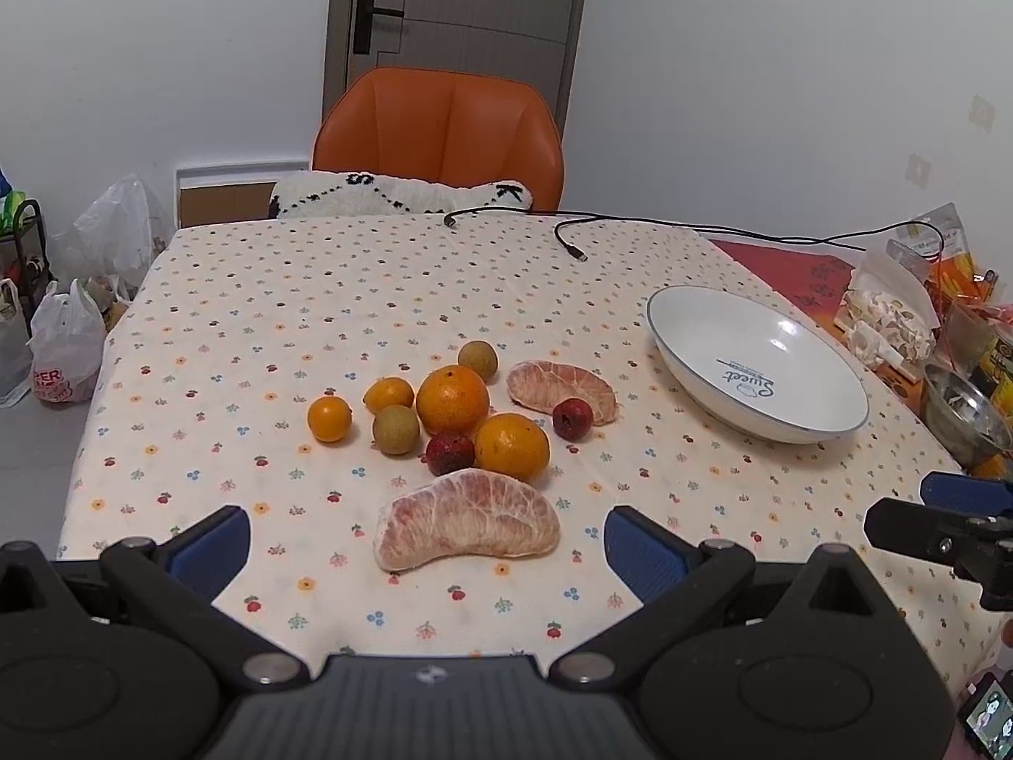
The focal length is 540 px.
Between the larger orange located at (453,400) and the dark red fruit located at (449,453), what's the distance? 3.2 cm
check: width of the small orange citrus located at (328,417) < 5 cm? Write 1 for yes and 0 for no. 1
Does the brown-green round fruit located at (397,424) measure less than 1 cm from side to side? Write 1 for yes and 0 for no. 0
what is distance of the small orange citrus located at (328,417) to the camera 28.5 cm
